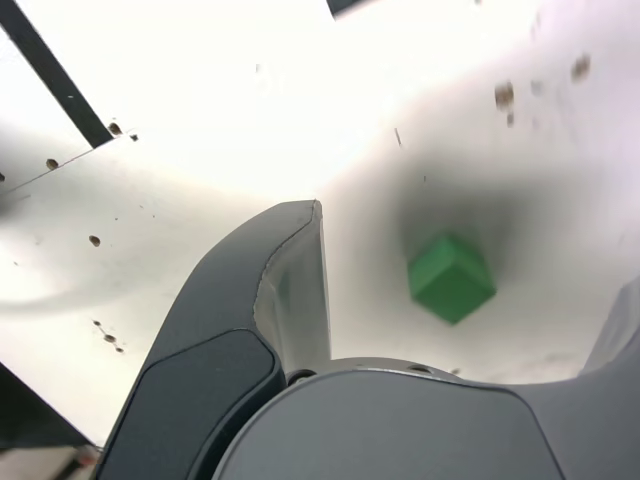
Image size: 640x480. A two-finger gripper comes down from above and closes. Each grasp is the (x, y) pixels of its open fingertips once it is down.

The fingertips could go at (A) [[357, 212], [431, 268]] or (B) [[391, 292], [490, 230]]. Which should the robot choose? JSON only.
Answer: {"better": "B", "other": "finger_hits_object"}

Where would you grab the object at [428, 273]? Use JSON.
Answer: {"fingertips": [[410, 241], [499, 286]]}

